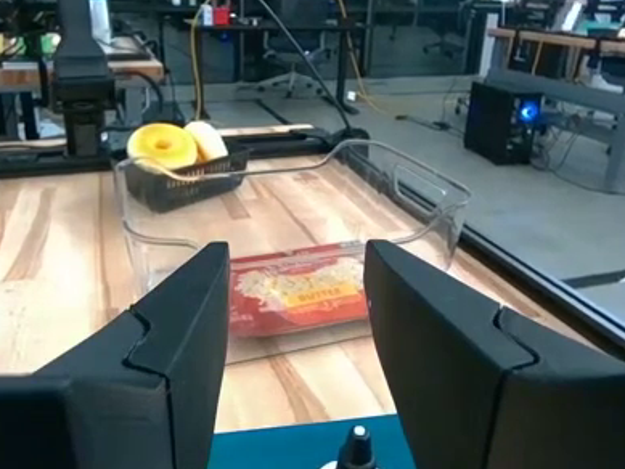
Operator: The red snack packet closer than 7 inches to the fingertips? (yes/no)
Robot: No
